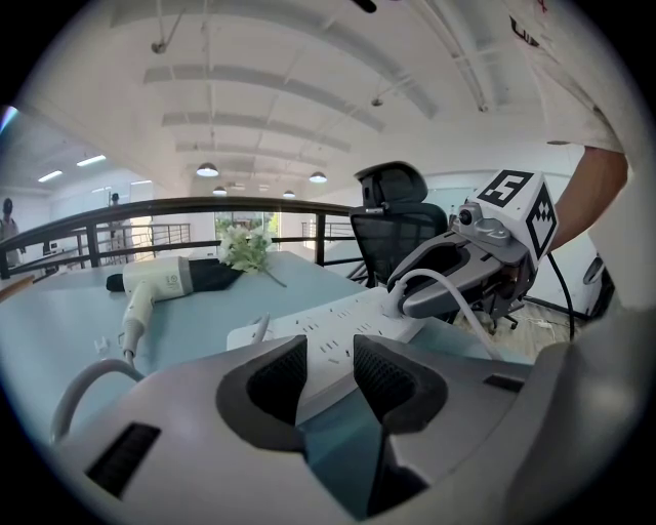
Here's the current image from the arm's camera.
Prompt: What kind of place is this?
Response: It is a large, bright indoor space with a white beamed ceiling and a railing.

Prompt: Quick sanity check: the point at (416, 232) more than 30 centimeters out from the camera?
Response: Yes.

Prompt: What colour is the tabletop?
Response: Pale blue-green

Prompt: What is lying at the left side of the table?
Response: It is a white hair dryer with a black nozzle.

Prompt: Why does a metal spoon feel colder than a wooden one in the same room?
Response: Metal conducts heat away from your hand faster than wood does.

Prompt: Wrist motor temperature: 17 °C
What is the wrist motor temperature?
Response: The wrist motor temperature is 17 °C.

